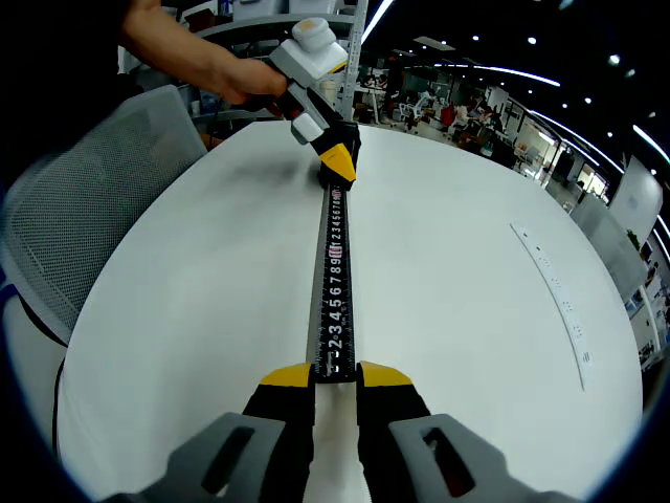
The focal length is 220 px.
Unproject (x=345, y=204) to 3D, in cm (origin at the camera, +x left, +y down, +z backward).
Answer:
(-0.7, -6.0, -24.1)

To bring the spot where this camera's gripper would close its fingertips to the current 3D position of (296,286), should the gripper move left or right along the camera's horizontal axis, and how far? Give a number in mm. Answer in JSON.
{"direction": "left", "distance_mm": 38}

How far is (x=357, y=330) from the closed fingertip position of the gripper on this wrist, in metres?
0.032

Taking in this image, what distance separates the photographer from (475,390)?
0.124 m

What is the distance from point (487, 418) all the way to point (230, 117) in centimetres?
134.5

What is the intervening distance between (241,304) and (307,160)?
0.909ft

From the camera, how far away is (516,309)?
180mm

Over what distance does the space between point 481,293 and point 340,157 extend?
0.697ft

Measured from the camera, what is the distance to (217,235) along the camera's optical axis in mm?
203

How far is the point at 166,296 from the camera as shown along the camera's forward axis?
147mm

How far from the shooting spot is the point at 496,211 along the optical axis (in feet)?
1.077

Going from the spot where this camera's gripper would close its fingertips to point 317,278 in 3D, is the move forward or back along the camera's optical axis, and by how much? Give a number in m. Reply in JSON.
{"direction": "forward", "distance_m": 0.052}

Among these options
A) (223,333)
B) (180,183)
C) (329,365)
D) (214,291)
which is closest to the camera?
(329,365)

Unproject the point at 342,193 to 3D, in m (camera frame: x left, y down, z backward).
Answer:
(-0.004, -0.078, -0.256)

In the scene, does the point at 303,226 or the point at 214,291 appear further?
the point at 303,226

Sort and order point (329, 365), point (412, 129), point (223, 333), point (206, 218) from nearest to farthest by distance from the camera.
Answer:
point (329, 365)
point (223, 333)
point (206, 218)
point (412, 129)

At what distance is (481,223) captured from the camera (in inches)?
11.18

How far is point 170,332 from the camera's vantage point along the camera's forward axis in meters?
0.127

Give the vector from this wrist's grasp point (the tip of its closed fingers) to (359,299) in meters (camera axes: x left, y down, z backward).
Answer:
(-0.012, -0.030, -0.048)

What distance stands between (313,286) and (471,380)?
5.90 inches

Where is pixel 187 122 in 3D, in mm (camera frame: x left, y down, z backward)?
(304, -275, -302)

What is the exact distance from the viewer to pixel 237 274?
17.4 centimetres

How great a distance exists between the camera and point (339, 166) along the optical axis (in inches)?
9.50

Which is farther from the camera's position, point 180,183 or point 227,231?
point 180,183

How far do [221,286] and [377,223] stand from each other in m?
0.173

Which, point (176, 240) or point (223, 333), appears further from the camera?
point (176, 240)
